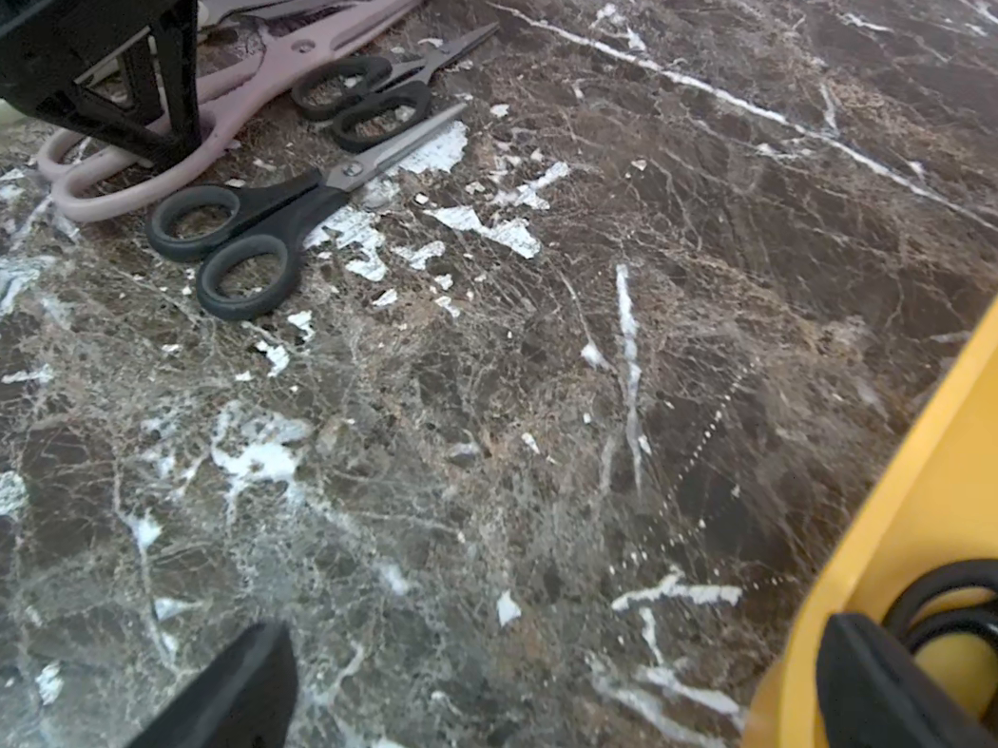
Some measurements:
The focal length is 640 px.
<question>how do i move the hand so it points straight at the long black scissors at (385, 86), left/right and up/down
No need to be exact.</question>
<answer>8 cm left and 4 cm up, then it's aligned.</answer>
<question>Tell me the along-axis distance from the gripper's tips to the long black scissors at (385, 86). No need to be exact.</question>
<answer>25 cm or so.</answer>
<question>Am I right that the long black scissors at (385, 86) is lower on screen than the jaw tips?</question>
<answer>No.</answer>
